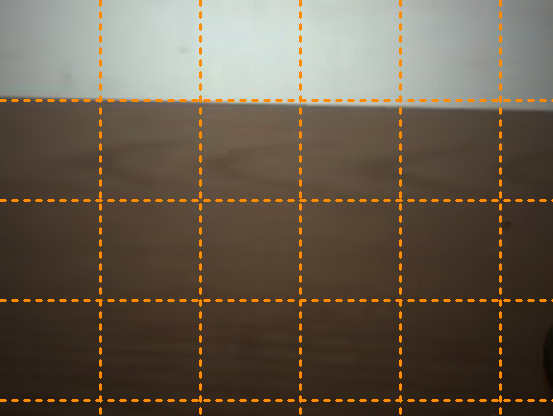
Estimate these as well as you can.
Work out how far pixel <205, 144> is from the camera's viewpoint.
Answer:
0.572 meters
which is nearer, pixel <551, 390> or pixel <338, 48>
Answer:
pixel <551, 390>
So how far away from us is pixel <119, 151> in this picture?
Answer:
0.550 meters
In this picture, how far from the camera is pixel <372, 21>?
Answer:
0.609 meters
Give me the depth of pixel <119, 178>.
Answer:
0.520 meters
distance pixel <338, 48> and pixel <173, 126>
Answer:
0.143 meters
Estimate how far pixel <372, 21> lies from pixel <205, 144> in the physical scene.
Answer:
0.163 meters
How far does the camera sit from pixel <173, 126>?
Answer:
0.592 meters
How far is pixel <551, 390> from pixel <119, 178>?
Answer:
0.286 meters
